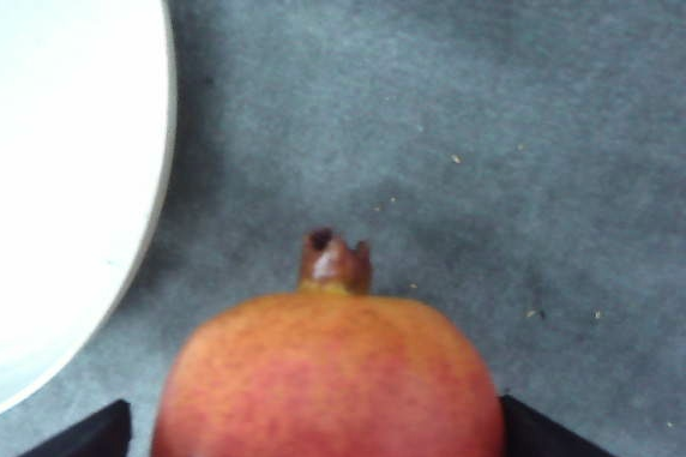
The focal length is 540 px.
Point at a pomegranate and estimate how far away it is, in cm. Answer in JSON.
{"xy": [328, 438], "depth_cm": 8.7}
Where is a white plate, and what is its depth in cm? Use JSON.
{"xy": [50, 104], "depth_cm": 16.9}
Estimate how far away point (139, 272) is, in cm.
17.1
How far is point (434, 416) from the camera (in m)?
0.091
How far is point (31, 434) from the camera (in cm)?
18.6
